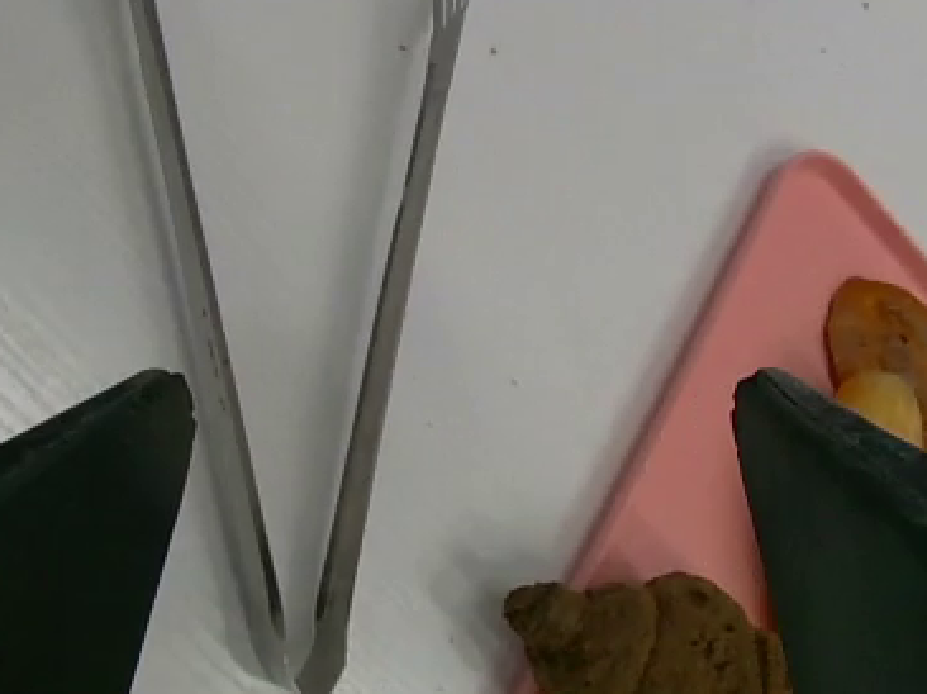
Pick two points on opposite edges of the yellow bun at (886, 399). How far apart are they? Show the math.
Real span ≈ 3.1 cm
Opposite edges: (850, 378), (920, 420)
Apparent span = √((920 − 850)² + (420 − 378)²) = 82 px
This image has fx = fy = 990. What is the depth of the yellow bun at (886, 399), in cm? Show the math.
Depth = focal length × real span ÷ apparent span = 990 × 3.1 ÷ 82 = 37.4 cm
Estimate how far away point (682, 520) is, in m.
0.37
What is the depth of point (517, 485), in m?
0.34
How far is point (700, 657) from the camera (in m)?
0.30
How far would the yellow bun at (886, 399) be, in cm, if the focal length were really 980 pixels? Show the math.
Depth = focal length × real span ÷ apparent span = 980 × 3.1 ÷ 82 = 37.0 cm
